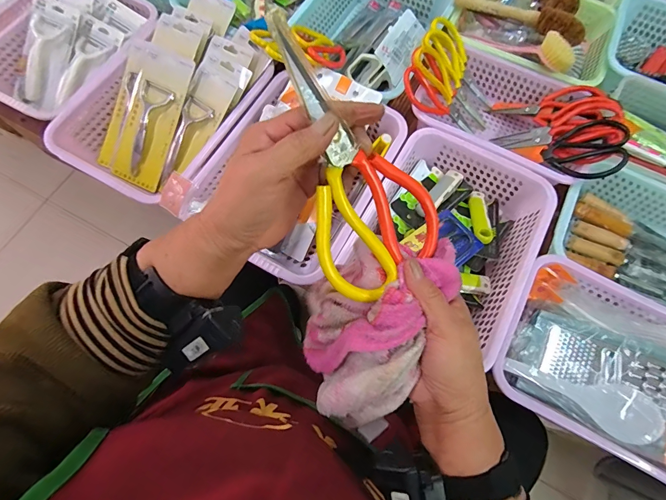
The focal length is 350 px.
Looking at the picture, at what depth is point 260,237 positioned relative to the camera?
27.2 centimetres

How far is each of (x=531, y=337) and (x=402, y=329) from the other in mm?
370

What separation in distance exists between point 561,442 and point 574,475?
8.1 centimetres

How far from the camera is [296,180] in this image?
0.29 meters

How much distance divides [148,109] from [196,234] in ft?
1.45

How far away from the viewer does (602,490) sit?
872mm

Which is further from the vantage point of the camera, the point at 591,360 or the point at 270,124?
the point at 591,360

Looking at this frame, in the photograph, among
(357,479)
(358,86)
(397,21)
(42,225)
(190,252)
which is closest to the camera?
(190,252)

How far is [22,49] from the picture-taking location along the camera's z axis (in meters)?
0.66

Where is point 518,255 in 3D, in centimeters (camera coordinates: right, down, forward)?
(28.2, 0.8, 54.0)

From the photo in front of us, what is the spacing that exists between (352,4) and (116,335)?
0.82 meters

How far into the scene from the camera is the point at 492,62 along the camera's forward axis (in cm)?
67.0

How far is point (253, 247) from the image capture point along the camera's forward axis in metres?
0.28

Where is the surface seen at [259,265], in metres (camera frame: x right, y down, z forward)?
(-0.103, 0.021, 0.497)

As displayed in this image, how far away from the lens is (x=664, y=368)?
18.02 inches

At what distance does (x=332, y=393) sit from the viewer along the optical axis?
0.926 ft

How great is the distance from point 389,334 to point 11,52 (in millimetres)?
852

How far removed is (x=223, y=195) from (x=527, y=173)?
0.51m

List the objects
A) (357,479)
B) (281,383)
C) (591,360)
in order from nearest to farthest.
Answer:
(357,479) < (281,383) < (591,360)

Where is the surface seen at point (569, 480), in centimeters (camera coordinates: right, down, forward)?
(60.1, 58.7, 90.4)

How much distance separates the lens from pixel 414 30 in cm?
74.2

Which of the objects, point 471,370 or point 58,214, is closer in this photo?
point 471,370

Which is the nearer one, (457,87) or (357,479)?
(357,479)
